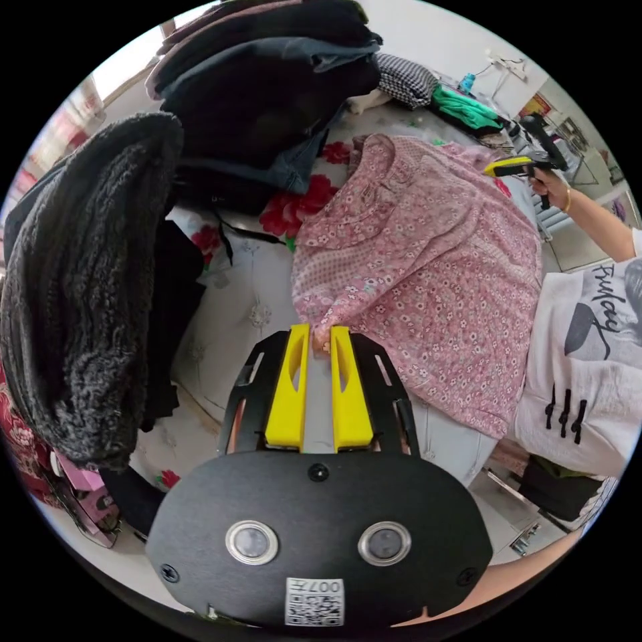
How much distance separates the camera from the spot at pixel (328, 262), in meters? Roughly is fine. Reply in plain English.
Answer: Seen from the camera, the spot at pixel (328, 262) lies at a depth of 0.28 m.
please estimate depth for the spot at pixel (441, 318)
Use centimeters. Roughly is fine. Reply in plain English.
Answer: Seen from the camera, the spot at pixel (441, 318) lies at a depth of 30 cm.
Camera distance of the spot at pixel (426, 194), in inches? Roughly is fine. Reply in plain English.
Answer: The spot at pixel (426, 194) lies at roughly 12 in from the camera.
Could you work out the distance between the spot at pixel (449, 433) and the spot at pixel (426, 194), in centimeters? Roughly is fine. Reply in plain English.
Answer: The Euclidean distance from the spot at pixel (449, 433) to the spot at pixel (426, 194) measures 49 cm.
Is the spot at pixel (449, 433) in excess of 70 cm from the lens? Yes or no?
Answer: no
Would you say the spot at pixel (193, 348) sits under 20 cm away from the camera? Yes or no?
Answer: no
